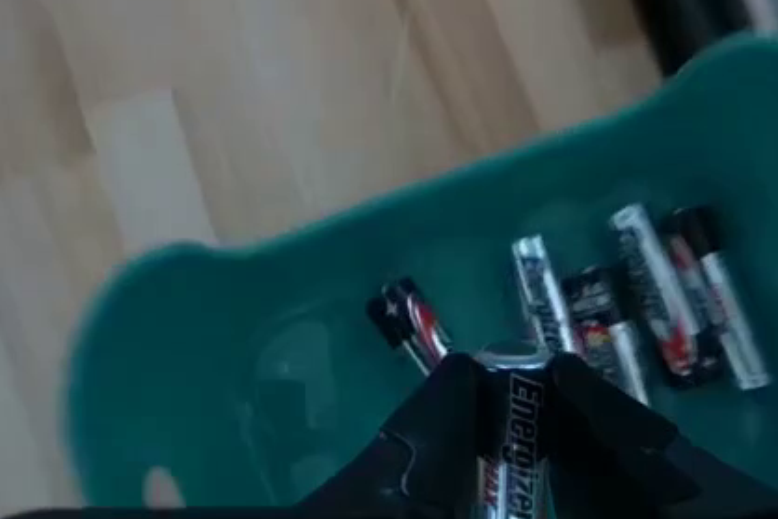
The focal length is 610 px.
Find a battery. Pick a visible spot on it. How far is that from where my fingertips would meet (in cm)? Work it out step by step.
Where the fingertips would meet: at (501, 382), depth ≈ 10.9 cm
Battery: at (693, 220), depth ≈ 15.4 cm
Ahead = object depth - fingertip depth = 15.4 - 10.9 = 4.5 cm
Right of the fingertips ≈ 5.4 cm
Down from the fingertips ≈ -3.4 cm
Straight-line distance = √(ahead² + right² + down²) = √(4.5² + 5.4² + (-3.4)²) = 7.8 cm
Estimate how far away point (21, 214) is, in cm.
15.5
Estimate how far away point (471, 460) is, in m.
0.079
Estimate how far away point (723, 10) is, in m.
0.159
